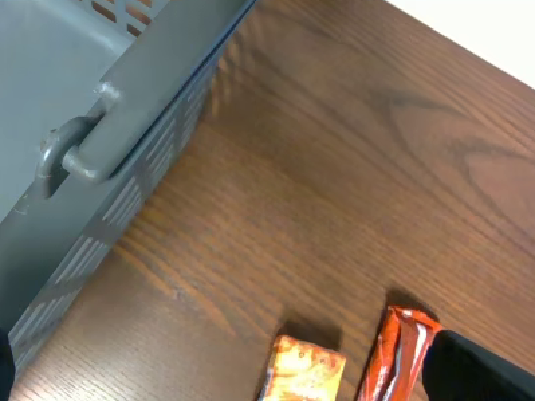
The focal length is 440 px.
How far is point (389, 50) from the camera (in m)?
0.421
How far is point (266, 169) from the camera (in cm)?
39.0
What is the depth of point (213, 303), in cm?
36.4
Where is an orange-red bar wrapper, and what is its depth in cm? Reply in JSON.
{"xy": [409, 329], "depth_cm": 35.0}
